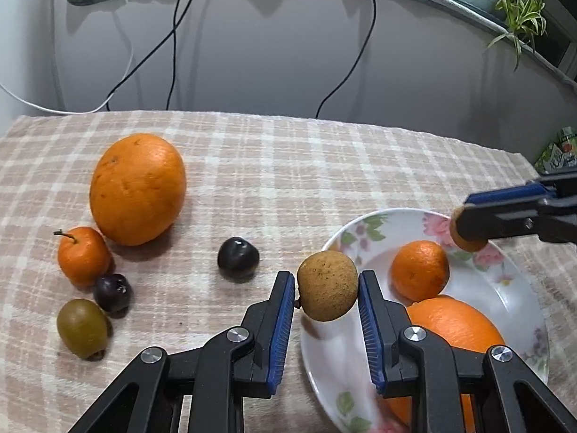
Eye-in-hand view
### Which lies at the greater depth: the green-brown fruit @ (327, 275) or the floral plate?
the floral plate

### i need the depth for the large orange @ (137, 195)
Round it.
14 cm

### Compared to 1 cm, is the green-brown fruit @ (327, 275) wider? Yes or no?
yes

